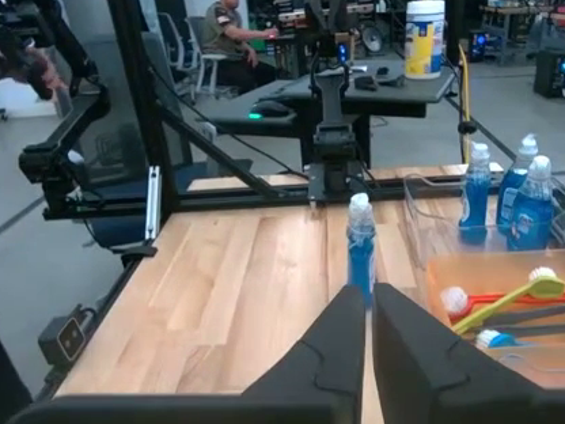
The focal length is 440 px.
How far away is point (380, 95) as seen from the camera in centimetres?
118.2

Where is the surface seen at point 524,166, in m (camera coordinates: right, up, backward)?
(0.397, 0.075, -0.689)

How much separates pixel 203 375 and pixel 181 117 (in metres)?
0.532

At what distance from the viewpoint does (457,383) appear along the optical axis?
0.189 ft

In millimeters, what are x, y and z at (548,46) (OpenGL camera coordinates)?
(2918, 1818, -4622)

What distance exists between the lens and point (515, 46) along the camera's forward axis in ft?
19.152

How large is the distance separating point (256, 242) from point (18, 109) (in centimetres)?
546.8

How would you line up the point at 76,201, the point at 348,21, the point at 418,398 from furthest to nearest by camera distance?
the point at 76,201 → the point at 348,21 → the point at 418,398

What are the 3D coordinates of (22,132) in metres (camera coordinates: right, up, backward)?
(-2.779, 0.849, -5.065)

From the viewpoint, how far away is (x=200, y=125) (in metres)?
1.511

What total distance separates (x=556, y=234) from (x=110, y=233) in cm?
113.5

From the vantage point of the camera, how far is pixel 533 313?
54.4 cm

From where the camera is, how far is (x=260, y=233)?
85.8 cm

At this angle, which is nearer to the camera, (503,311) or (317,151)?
(503,311)

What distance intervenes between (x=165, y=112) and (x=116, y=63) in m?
1.062

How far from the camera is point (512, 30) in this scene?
5.778 metres

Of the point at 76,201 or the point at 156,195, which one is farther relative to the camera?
the point at 76,201

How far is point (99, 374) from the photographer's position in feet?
1.880

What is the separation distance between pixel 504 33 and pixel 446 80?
5406 millimetres

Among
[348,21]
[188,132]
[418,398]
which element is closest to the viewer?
[418,398]

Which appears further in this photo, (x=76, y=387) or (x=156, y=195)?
(x=156, y=195)

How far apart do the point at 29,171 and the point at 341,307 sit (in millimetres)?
1014

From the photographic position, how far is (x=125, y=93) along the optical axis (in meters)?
1.829
